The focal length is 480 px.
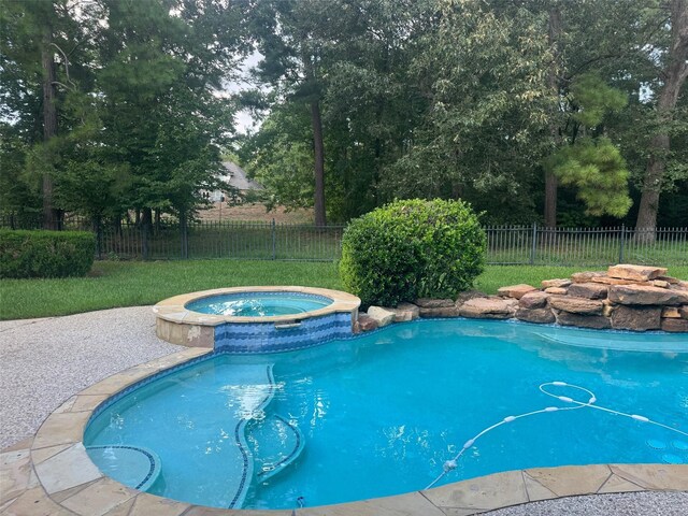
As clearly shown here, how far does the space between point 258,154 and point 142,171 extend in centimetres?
938

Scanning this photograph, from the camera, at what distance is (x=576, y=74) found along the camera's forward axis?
1812 centimetres

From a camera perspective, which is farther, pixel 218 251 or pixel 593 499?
pixel 218 251

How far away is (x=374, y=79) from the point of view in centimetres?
1567

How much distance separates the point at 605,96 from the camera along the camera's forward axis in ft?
51.8

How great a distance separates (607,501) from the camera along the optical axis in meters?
2.54

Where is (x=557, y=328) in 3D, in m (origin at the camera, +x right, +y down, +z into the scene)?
(3.43, 1.13, 7.66)

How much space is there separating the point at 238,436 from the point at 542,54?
14.4 m

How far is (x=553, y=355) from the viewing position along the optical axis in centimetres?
636

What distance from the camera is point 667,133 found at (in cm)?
1588

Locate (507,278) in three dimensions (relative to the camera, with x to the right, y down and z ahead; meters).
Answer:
(3.75, 0.48, 10.92)

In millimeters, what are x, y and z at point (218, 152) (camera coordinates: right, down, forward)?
(-4189, -3542, 15961)

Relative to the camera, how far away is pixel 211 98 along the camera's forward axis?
51.7 feet

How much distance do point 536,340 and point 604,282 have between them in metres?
1.65

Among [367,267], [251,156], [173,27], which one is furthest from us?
[251,156]

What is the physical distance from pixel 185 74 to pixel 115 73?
5.16 m

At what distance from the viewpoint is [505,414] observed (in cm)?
436

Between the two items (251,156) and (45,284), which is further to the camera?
(251,156)

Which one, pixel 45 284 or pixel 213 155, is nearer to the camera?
pixel 45 284

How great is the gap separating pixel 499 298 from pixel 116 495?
23.5 ft

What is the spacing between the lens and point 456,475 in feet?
10.9

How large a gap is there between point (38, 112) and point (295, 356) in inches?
573

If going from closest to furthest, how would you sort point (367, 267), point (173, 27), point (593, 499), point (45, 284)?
point (593, 499) → point (367, 267) → point (45, 284) → point (173, 27)
